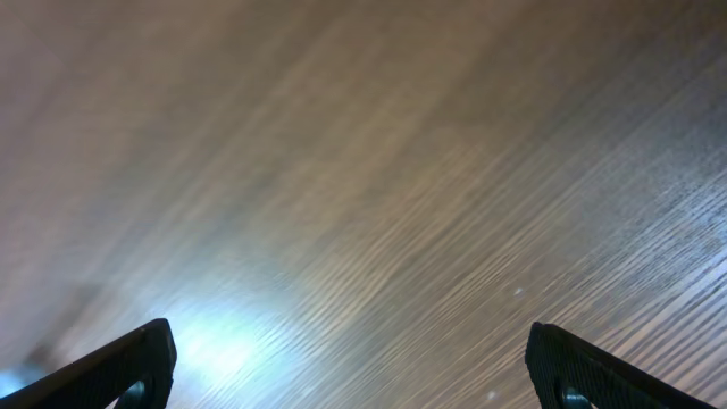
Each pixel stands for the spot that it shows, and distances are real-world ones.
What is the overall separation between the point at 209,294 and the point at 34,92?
0.707ft

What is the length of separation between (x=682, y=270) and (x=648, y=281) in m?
0.02

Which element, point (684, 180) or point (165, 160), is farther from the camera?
point (165, 160)

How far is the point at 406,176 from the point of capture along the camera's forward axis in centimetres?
23.6

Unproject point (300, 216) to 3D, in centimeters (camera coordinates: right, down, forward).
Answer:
(-4.0, 0.9, 25.0)

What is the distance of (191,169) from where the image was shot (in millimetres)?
265

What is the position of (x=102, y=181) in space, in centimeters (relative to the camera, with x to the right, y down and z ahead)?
(-19.7, -1.7, 27.9)

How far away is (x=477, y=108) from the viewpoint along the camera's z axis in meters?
0.23

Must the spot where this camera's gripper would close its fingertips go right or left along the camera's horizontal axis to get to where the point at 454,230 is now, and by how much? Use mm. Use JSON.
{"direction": "right", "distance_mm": 60}

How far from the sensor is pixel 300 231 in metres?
0.25

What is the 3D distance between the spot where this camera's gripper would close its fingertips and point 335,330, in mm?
162

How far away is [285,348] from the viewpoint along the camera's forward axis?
255 millimetres

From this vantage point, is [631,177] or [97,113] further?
[97,113]

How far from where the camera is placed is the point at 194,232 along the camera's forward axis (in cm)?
26.6

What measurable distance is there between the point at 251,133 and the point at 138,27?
12.1 centimetres

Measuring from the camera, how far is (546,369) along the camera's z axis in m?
0.09

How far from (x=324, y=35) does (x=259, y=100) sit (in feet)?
0.20

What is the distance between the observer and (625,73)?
0.691 feet

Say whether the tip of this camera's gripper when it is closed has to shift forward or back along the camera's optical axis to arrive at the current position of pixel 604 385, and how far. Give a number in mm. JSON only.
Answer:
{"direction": "back", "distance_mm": 27}

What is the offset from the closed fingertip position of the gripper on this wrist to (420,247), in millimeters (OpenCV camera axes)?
(39, -7, 141)

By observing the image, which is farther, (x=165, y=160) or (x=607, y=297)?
(x=165, y=160)

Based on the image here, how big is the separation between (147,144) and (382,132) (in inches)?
6.89

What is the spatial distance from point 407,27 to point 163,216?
0.709 feet

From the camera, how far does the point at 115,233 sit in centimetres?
27.9

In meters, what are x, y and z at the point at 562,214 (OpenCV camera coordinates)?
(0.121, 0.007, 0.219)
